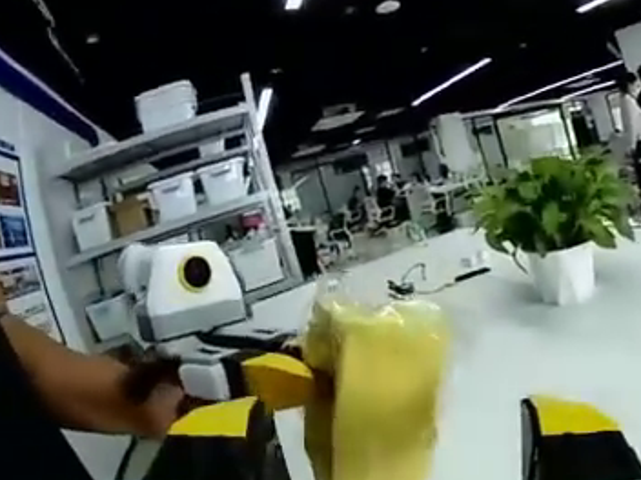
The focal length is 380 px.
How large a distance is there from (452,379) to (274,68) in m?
3.998

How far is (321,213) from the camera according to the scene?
19.828ft

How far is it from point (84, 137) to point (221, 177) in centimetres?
176.2

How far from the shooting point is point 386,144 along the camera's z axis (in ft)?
20.414

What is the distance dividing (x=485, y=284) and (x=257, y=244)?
1.426 metres

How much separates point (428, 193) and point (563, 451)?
6.093m

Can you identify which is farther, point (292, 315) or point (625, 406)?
point (292, 315)

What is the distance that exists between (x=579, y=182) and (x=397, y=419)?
2.308 feet

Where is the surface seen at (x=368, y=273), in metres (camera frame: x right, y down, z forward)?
(0.205, 0.144, 1.628)

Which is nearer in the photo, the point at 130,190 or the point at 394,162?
the point at 130,190

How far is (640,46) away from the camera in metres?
3.264

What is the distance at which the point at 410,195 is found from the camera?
597.8cm

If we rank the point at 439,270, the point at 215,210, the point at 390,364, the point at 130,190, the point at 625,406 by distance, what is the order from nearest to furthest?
the point at 390,364 → the point at 625,406 → the point at 439,270 → the point at 215,210 → the point at 130,190

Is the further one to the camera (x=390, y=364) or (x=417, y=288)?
(x=417, y=288)

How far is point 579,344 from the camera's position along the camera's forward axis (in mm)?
522

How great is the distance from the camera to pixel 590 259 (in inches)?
25.90

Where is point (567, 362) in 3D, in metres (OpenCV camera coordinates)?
(0.380, 0.200, 0.492)

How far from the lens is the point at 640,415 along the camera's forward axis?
30.5 cm

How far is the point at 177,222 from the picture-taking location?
6.937 feet

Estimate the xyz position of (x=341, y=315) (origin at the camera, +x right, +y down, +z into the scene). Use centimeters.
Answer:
(0.7, 2.6, 13.2)

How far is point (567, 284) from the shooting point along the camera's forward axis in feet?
2.183

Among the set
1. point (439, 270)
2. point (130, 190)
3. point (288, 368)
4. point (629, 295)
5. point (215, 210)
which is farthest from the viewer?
point (130, 190)

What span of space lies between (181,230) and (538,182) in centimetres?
204.7
